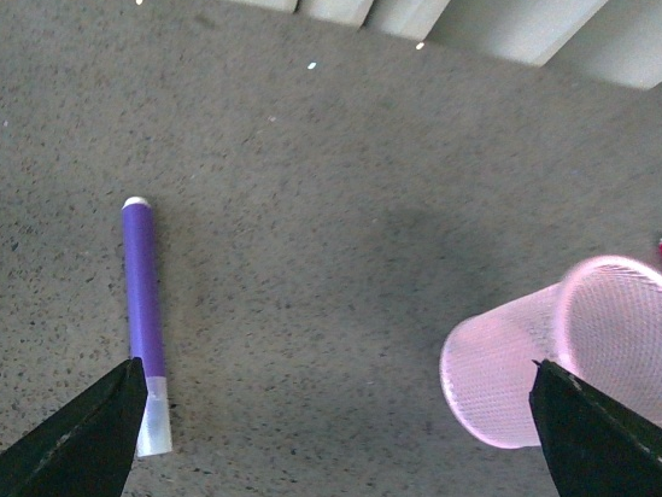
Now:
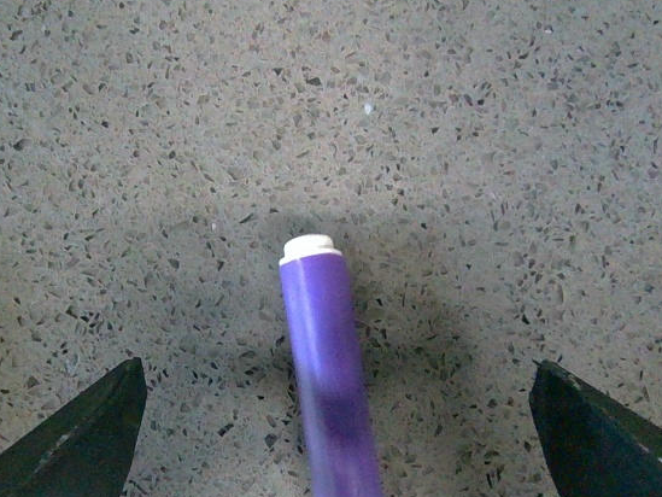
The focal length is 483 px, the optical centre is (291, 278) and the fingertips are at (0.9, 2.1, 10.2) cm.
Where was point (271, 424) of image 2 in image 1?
[112, 279]
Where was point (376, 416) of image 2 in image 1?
[162, 280]
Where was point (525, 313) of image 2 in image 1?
[234, 243]
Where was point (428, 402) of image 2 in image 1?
[186, 276]
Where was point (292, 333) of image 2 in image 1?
[125, 242]
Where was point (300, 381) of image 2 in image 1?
[126, 257]
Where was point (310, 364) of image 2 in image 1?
[133, 255]
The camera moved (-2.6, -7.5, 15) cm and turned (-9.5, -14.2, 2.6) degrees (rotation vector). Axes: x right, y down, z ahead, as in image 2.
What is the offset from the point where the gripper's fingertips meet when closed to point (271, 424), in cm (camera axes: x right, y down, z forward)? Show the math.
Same point in image 1: (112, 279)
Lens distortion: small
Corrected for the turn = (112, 279) rotated by (9.5, 14.2, -2.6) degrees = (236, 205)
Parallax in y = 205 - 424 = -219 px
Pixels from centre = 205 - 278 = -73 px
Depth = (focal length * move down - pixels from centre * move ahead) / parallax = (483 * (-7.5) - (-73) * 15) / (-219) = (-3622.5 - (-1095)) / (-219) = -2527.5 / (-219) = 11.5 cm
Right of the camera = (x - centre x) * depth / focal length = (271 - 291) * 11.5 / 483 = -0.5 cm
Down from the camera = (y - centre y) * depth / focal length = (424 - 278) * 11.5 / 483 = 3.5 cm
From the fingertips = (right, down, depth) - fingertips = (-0.5, 3.5, 11.5) - (0.9, 2.1, 10.2) = (-1.4, 1.4, 1.3) cm
Is that point where the fingertips would close? no
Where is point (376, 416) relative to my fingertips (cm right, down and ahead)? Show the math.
Same point in image 1: (162, 280)
Lens distortion: small
Corrected for the turn = (162, 280) rotated by (9.5, 14.2, -2.6) degrees = (282, 203)
Parallax in y = 203 - 416 = -213 px
Pixels from centre = 203 - 278 = -75 px
Depth = (focal length * move down - pixels from centre * move ahead) / parallax = (483 * (-7.5) - (-75) * 15) / (-213) = (-3622.5 - (-1125)) / (-213) = -2497.5 / (-213) = 11.7 cm
Right of the camera = (x - centre x) * depth / focal length = (376 - 291) * 11.7 / 483 = 2.1 cm
Down from the camera = (y - centre y) * depth / focal length = (416 - 278) * 11.7 / 483 = 3.3 cm
From the fingertips = (right, down, depth) - fingertips = (2.1, 3.3, 11.7) - (0.9, 2.1, 10.2) = (1.2, 1.2, 1.5) cm
Is that point where the fingertips would close? no
